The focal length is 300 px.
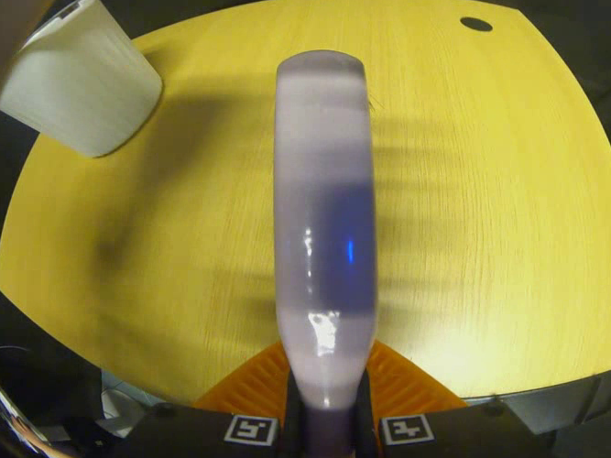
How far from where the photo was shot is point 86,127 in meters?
0.233

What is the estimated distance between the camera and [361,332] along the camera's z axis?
0.301 ft

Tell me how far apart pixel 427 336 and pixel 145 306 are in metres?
0.240

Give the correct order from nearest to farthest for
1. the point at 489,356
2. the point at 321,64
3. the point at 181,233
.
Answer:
the point at 321,64, the point at 489,356, the point at 181,233

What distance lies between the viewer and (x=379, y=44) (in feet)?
0.856

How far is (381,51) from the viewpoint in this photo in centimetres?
25.7

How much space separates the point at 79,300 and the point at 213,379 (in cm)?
19.5

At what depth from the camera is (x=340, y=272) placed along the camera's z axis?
0.091 meters

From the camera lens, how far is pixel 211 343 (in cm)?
21.3

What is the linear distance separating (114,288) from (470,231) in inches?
12.89

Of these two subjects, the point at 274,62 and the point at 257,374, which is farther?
the point at 274,62

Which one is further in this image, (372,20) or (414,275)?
(372,20)

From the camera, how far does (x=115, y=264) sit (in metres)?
0.250

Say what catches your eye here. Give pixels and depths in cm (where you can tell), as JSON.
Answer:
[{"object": "garbage bin", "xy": [81, 86]}, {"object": "lilac broom", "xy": [321, 201], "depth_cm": 9.3}, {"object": "yellow table", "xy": [512, 210], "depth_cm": 19.3}]

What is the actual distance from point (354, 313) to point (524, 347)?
0.186 m

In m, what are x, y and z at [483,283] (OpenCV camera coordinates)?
(0.132, 0.047, 0.186)

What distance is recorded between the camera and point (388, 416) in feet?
0.247

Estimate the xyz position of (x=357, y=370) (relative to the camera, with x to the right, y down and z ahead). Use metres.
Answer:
(0.018, 0.058, 0.092)
